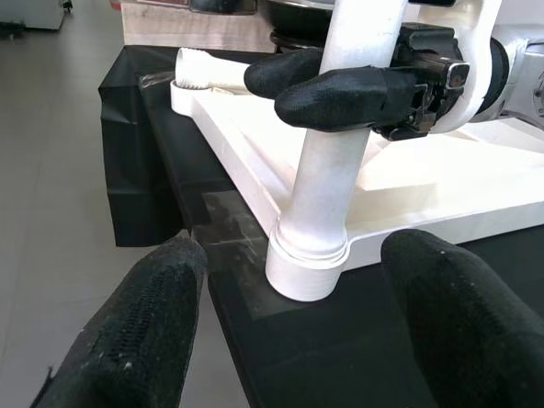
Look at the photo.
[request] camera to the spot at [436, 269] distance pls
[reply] 77 millimetres
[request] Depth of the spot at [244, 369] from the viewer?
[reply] 212 millimetres
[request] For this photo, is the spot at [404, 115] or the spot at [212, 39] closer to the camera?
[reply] the spot at [404, 115]
